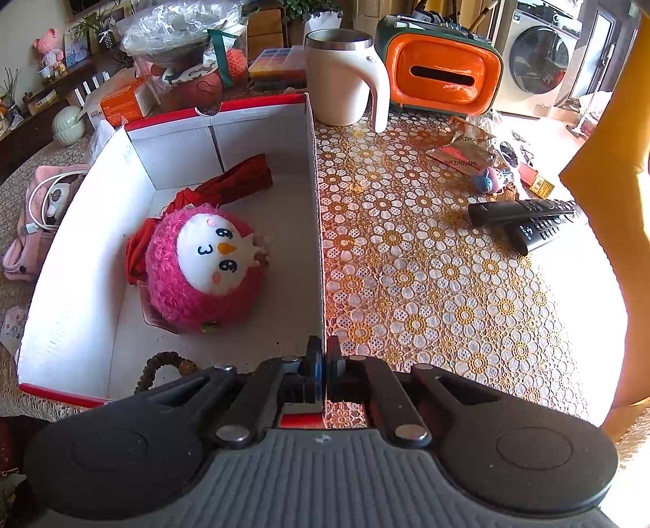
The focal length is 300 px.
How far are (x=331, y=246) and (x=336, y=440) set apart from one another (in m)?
0.20

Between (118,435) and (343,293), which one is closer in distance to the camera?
(118,435)

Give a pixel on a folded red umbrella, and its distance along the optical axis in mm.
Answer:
[239,181], 265 mm

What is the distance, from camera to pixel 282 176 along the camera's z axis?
0.30m

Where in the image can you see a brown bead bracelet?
[160, 362]

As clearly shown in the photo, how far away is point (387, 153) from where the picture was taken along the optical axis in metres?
0.31

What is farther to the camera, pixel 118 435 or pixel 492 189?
pixel 492 189

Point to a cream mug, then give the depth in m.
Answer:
(341, 81), 0.286 m

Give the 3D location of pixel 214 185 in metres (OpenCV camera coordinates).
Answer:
(-0.114, -0.089, 0.258)

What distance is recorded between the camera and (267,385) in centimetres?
7.5

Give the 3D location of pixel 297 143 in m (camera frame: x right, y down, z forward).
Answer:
(-0.037, -0.132, 0.270)

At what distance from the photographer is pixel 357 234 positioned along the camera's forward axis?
0.25 m

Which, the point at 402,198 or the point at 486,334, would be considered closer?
the point at 486,334

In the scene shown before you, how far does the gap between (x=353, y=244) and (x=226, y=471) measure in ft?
0.71

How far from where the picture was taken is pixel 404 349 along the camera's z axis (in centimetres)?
19.8

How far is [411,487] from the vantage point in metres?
0.04

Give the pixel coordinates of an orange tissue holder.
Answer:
(443, 77)

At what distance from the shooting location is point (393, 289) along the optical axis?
0.22 m

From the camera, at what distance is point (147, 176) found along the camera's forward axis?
27.6cm

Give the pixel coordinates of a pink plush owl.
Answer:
(202,264)

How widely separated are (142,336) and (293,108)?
0.24m

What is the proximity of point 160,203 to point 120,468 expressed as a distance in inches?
12.60

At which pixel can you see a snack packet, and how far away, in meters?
(463, 150), 0.304 meters
